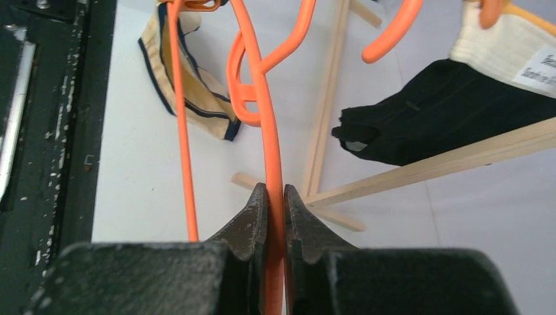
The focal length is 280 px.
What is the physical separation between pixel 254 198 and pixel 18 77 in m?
0.425

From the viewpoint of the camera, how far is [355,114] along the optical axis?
1.074ft

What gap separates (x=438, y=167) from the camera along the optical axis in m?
0.281

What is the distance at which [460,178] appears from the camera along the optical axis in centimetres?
65.1

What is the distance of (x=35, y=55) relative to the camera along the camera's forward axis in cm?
37.9

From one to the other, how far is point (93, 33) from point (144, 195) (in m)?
0.263

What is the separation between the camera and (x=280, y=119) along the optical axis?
549 mm

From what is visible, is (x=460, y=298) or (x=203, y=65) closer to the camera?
(x=460, y=298)

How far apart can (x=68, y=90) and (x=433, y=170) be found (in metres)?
0.471

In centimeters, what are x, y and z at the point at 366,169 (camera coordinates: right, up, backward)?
(19.0, -2.6, -62.1)

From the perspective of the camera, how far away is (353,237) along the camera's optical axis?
21.58 inches

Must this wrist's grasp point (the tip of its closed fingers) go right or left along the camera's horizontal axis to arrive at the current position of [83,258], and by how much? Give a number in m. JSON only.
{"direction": "left", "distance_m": 0.022}

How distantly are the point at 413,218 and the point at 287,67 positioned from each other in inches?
17.42

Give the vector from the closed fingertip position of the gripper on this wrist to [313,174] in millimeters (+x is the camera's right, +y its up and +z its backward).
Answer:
(64, -16, -391)

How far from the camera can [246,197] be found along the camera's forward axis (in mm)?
467

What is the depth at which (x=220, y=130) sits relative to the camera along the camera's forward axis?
1.570 ft

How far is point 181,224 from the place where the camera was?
0.407 m

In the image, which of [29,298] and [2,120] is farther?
[2,120]

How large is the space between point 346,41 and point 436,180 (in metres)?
0.420

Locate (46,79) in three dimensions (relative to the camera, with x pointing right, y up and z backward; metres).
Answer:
(-0.315, 0.105, -0.377)

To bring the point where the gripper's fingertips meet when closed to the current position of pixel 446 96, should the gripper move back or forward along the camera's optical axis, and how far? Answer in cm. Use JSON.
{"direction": "forward", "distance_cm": 11.1}

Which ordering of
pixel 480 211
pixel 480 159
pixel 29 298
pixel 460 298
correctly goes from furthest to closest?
1. pixel 480 211
2. pixel 29 298
3. pixel 480 159
4. pixel 460 298

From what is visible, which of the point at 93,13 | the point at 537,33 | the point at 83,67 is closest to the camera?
the point at 537,33

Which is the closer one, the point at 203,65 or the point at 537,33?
the point at 537,33

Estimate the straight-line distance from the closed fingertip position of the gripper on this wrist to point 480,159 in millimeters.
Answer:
209

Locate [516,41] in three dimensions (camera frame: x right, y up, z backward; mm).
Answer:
(177, 87, -210)

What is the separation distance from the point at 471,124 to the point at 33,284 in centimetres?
49.5
